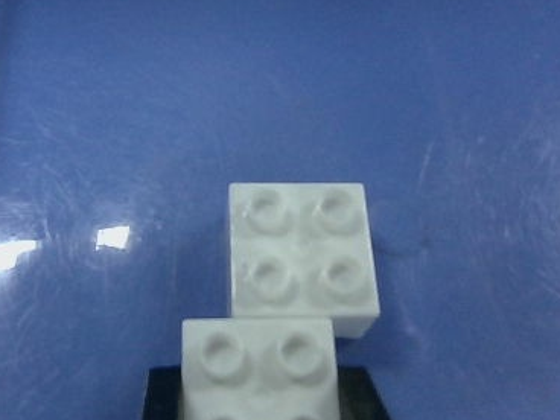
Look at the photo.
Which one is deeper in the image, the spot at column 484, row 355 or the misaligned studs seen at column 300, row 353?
The spot at column 484, row 355.
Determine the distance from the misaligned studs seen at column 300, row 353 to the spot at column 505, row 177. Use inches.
3.3 inches.
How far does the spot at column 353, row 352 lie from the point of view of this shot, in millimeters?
173 millimeters.
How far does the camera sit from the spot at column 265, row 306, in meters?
0.155 meters.
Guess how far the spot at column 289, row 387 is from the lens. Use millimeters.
148 millimeters.
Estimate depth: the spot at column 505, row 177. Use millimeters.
197 millimeters.
